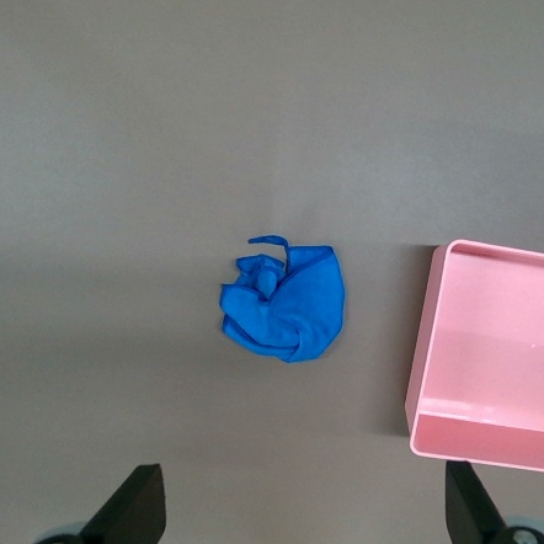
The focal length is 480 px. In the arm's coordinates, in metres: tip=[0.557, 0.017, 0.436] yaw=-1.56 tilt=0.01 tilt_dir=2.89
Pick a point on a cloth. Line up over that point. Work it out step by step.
Cloth: pixel (282, 308)
Going straight down, the gripper lands at: (325, 301)
Offset right in the picture ≈ -0.052 m
Offset up in the picture ≈ -0.006 m
Picture right, in the arm's axes = (cos(yaw), sin(yaw)) = (cos(-1.56), sin(-1.56)) = (0.011, -1.000)
Picture up, in the arm's axes = (-sin(yaw), cos(yaw)) = (1.000, 0.011)
Move = offset right × picture right + offset up × picture up = -0.052 × (0.011, -1.000) + (-0.006) × (1.000, 0.011) = (-0.007, 0.052) m
Target = tip + move = (0.557, 0.017) + (-0.007, 0.052) = (0.550, 0.069) m
Length of the move = √((-0.007)² + 0.052²) = 0.052 m
Lined up to begin with (within 0.02 m)? 0.052 ≥ 0.02, so no
